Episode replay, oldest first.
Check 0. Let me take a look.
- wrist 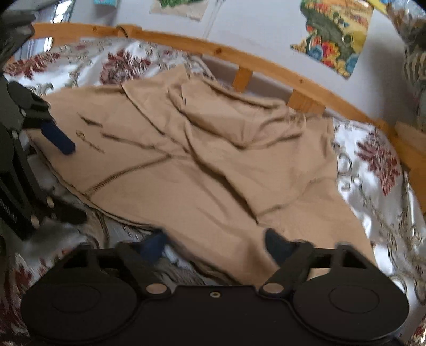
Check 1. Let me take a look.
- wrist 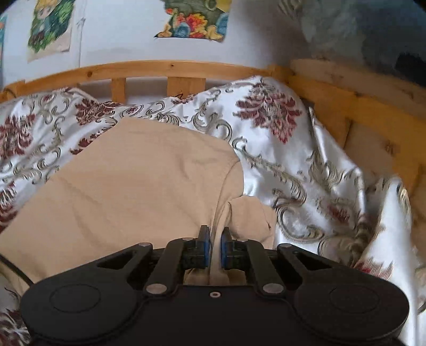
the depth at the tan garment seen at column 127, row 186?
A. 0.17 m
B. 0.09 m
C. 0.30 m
A
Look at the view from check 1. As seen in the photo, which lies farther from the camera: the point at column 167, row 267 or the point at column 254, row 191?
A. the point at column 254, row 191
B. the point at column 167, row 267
A
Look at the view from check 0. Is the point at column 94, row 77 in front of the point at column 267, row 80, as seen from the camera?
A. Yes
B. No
A
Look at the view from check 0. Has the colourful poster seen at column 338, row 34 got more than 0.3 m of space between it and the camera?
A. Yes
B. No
A
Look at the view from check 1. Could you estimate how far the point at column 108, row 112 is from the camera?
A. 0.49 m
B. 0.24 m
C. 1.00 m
A
